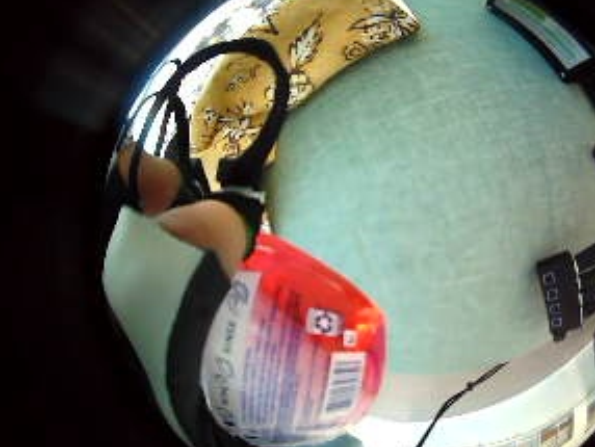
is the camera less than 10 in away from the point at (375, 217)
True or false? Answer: true
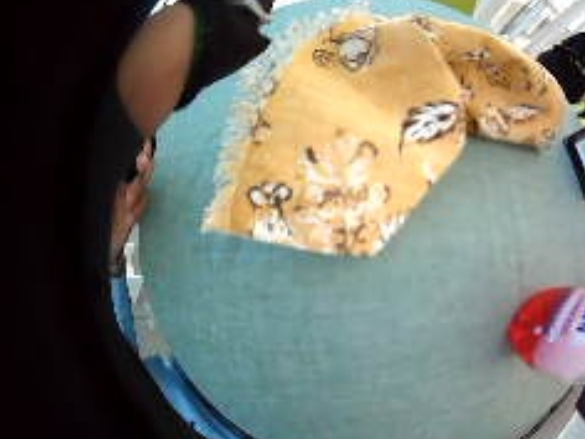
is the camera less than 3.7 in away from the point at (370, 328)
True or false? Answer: false
